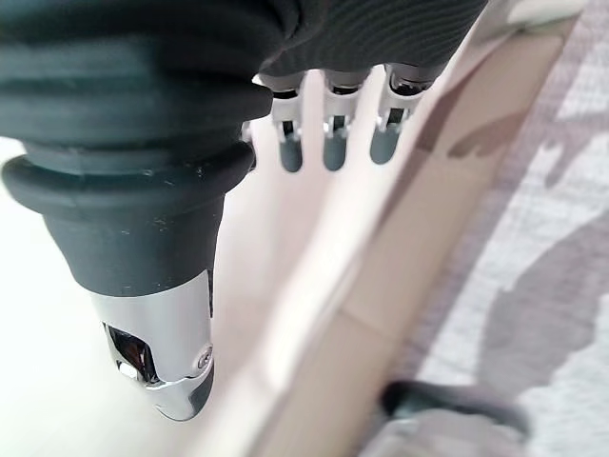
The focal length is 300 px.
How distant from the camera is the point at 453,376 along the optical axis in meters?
0.50

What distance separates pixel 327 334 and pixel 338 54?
0.967ft

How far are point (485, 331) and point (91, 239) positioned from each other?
600 millimetres

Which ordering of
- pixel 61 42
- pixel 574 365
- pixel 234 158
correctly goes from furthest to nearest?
pixel 574 365, pixel 234 158, pixel 61 42

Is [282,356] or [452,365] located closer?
[282,356]

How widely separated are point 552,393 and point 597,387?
0.198 feet

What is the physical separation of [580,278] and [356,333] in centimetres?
43.5

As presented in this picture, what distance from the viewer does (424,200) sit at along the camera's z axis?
36.3 centimetres

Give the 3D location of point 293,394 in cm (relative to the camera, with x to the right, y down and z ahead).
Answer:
(0.2, 16.5, 32.7)

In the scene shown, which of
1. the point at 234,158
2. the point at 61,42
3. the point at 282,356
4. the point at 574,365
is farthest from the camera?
the point at 574,365

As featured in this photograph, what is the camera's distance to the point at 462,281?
54.6cm

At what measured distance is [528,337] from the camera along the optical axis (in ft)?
1.60

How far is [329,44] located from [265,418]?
12.96 inches

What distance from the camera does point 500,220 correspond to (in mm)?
565

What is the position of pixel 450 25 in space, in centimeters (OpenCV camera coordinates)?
(4.5, -6.2, 8.6)

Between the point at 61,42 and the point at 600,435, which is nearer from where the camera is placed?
the point at 61,42

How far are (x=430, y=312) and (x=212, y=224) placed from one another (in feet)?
1.83

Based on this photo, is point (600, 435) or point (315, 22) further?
point (600, 435)

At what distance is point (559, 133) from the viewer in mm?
587

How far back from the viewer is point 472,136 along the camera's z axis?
1.230 ft

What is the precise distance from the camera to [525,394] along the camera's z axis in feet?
1.51

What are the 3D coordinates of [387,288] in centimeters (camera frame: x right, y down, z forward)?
(11.1, 5.3, 34.5)

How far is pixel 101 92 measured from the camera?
41 mm
